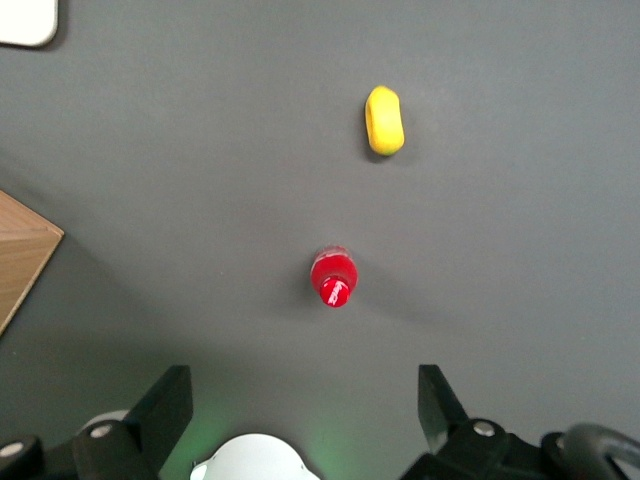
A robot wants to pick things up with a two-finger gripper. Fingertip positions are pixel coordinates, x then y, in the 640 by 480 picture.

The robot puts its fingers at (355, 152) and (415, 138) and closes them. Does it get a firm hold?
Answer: Yes

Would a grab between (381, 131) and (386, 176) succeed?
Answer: No

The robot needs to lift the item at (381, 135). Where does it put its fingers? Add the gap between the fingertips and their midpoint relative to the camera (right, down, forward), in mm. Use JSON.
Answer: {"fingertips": [[359, 125], [404, 120]], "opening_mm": 58, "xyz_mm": [73, -152, 496]}

